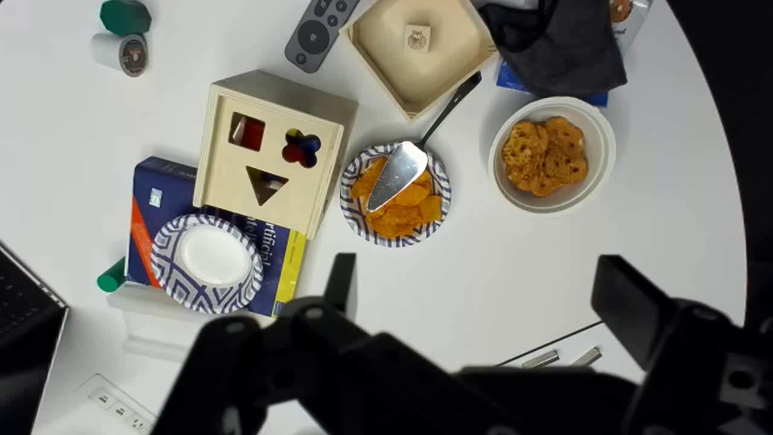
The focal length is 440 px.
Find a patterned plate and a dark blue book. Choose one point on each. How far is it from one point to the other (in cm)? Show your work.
Patterned plate: at (208, 302), depth: about 63.8 cm
Dark blue book: at (275, 241), depth: about 61.3 cm
Difference in the image plane: about 13.5 cm
Depth difference = 63.8 - 61.3 = 2.5 cm
Total distance = sqrt(difference in the image plane^2 + depth difference^2) = sqrt(13.5^2 + 2.5^2) = 13.7 cm
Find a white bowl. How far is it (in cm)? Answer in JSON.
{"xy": [598, 177], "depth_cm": 55.6}
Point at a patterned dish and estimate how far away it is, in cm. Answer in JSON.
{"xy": [444, 187], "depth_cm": 59.2}
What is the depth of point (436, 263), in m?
0.678
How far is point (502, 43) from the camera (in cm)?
48.6
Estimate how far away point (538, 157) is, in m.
0.563
